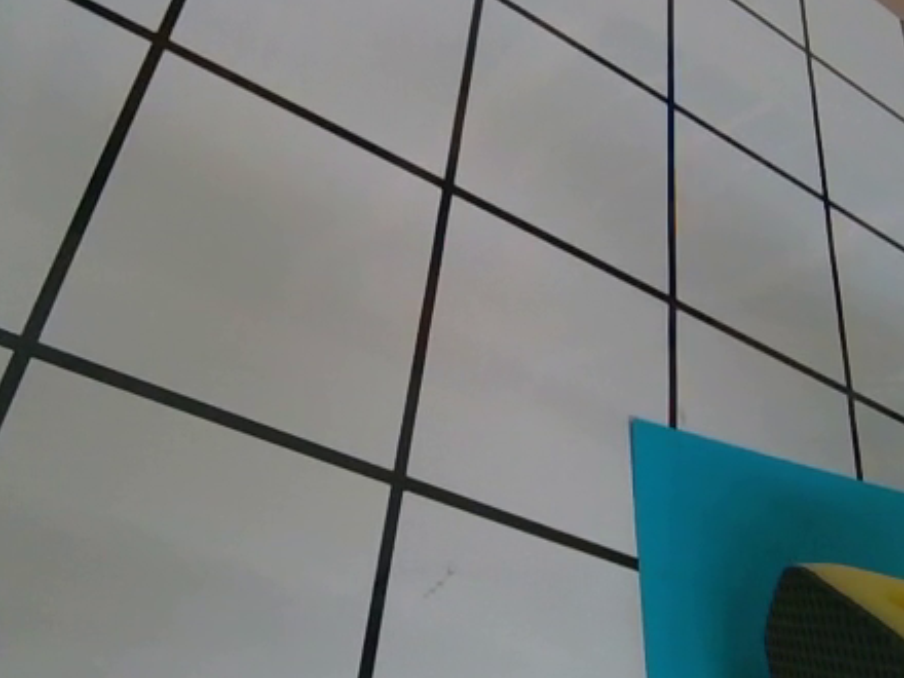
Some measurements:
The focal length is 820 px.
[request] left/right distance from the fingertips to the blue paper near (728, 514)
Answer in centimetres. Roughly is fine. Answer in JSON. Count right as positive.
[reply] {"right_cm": 12}
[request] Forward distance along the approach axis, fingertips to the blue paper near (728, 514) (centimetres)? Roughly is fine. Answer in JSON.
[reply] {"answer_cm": 14}
